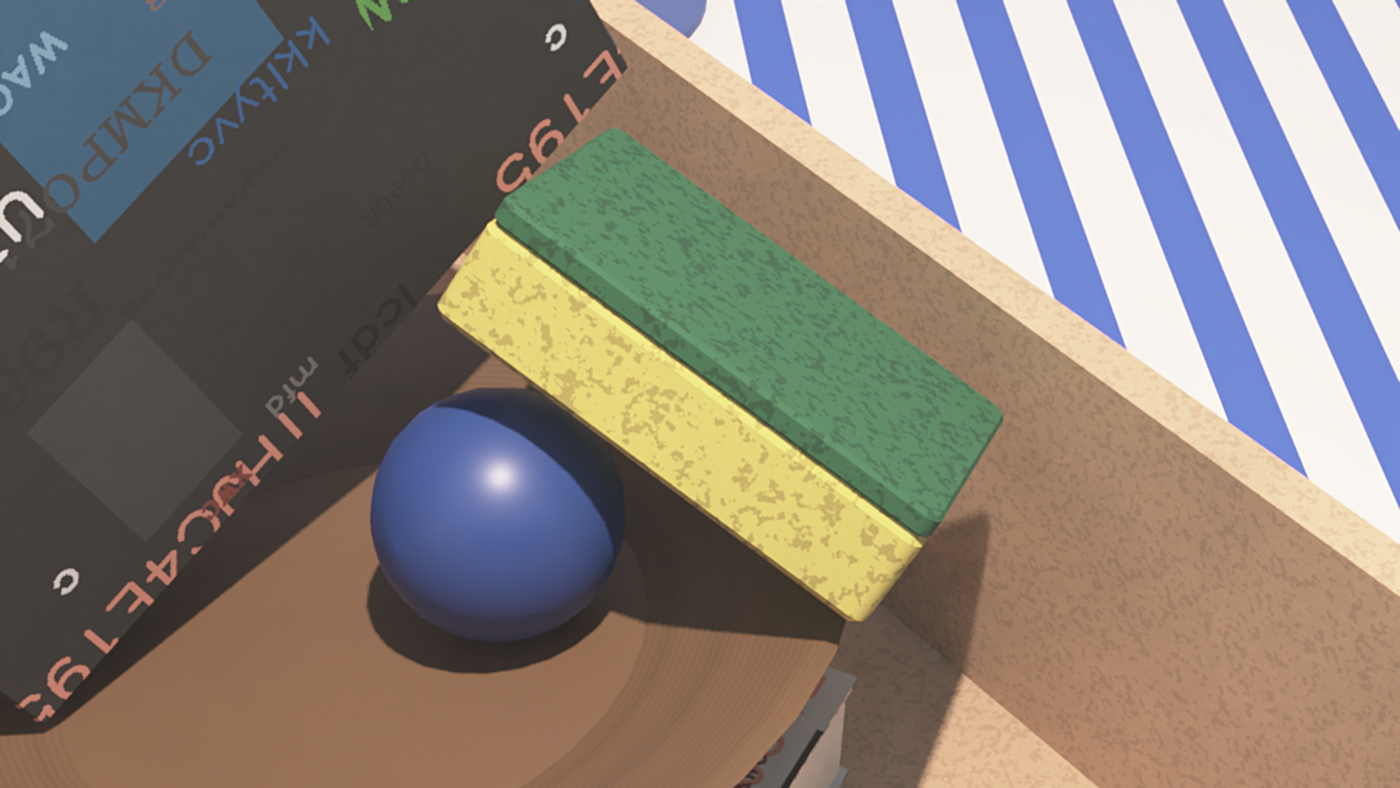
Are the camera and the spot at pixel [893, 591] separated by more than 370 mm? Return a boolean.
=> True
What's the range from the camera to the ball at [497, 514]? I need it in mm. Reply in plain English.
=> The ball at [497, 514] is at a depth of 579 mm.
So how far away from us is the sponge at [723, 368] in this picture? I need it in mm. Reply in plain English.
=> Looking through the camera, the sponge at [723, 368] is about 554 mm away.
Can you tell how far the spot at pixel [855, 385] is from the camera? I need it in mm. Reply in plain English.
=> From the look of it, the spot at pixel [855, 385] is 581 mm from the camera.
